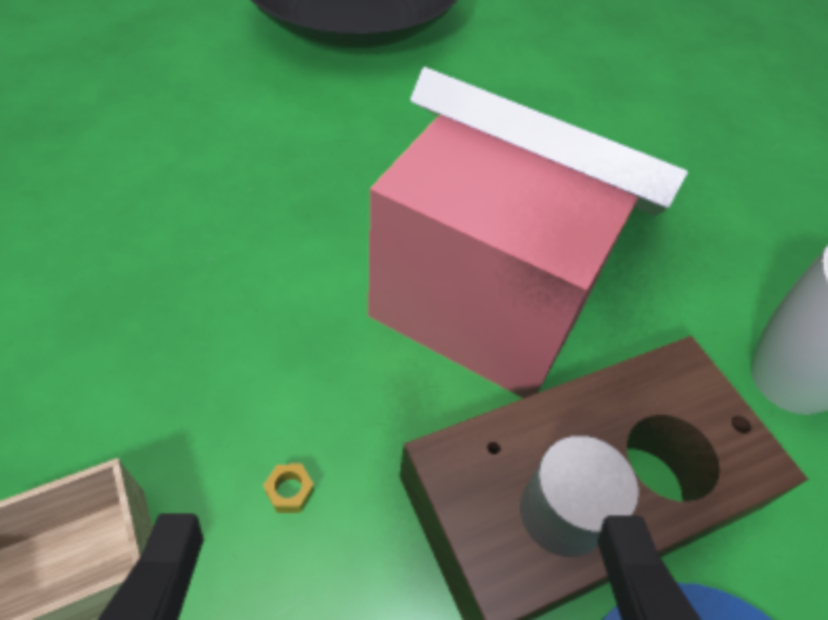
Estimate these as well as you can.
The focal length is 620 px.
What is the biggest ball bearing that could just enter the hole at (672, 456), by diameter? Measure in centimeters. 4.0
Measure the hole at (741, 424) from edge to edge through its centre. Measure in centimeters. 0.9
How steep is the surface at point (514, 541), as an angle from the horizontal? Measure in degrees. 0
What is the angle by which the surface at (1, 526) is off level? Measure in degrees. 90
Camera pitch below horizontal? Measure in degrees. 54
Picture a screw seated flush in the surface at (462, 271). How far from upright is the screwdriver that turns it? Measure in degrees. 90
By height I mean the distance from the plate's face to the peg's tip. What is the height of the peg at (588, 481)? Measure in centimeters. 3.4
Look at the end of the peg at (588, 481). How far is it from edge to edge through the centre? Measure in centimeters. 3.5
